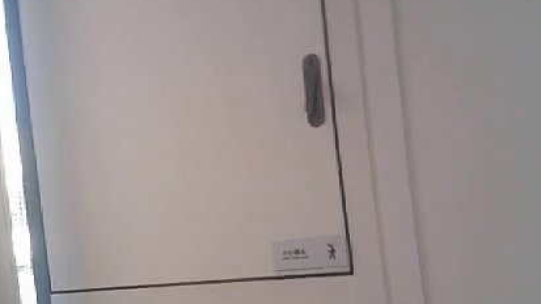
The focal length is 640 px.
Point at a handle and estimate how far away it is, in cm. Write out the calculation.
Location: (311, 89)
Edge pixels: (310, 54), (316, 126)
Size in pixels = √((316 − 310)² + (126 − 54)²) = 72 px
Physical size ≈ 10.6 cm
Distance from the camera = focal length × physical size / size in pixels = 640 × 10.6 / 72 = 94.2 cm
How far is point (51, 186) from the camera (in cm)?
122.3
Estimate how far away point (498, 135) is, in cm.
86.3
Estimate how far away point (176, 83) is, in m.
1.092
